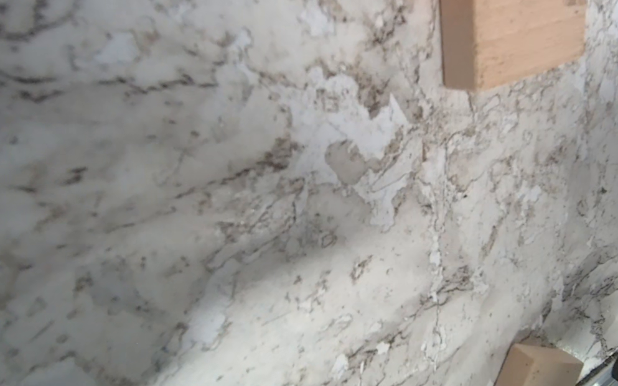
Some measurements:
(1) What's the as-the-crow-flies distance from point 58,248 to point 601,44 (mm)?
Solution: 212 mm.
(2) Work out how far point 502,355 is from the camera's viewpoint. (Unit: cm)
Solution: 19.6 cm.
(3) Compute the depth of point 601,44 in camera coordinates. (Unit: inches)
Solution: 6.8 in.
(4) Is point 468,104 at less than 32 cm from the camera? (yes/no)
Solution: Yes.
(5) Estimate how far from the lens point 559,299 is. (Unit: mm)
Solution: 212 mm.
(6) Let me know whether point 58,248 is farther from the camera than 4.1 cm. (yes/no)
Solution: Yes.
